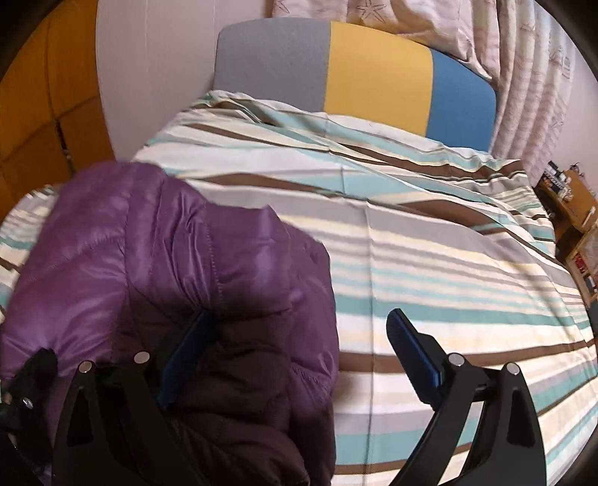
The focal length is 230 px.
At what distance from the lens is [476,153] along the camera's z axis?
2.139 feet

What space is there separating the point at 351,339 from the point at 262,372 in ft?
0.316

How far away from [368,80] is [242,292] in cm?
78.9

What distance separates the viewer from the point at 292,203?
253mm

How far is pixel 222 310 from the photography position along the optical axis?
0.100 meters

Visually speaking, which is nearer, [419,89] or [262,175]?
[262,175]

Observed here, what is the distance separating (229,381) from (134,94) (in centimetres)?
152.4

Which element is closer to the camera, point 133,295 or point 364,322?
point 133,295

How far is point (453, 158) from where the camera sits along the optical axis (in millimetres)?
635

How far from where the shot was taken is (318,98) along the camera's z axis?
623mm

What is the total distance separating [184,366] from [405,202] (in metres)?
0.317

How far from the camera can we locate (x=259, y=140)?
18.39 inches

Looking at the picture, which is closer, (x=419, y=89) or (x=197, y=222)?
(x=197, y=222)

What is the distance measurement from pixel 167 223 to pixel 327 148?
47.5cm

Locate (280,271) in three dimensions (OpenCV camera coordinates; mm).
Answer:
(-8, 9, 109)

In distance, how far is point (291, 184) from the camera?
0.971 ft

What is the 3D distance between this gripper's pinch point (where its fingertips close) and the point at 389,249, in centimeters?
13.5

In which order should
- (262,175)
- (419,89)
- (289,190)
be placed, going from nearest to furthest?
(289,190) → (262,175) → (419,89)

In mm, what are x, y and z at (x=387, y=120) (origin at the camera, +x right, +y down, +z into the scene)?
(301, -445, 649)

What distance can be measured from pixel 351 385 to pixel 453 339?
105 millimetres

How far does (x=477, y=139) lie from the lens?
0.654 metres

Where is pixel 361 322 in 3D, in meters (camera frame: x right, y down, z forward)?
(0.050, 0.055, 0.171)

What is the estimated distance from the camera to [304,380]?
9.4 cm

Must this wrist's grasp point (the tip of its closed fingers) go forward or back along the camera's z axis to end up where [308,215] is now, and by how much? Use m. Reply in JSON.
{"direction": "forward", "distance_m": 0.110}

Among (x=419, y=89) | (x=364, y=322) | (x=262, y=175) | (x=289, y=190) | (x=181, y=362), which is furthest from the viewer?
(x=419, y=89)

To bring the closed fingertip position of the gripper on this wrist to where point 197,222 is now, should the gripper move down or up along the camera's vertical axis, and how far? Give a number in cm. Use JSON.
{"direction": "up", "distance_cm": 5.2}

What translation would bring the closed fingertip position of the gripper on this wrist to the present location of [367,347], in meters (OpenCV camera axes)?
(0.051, 0.035, 0.029)
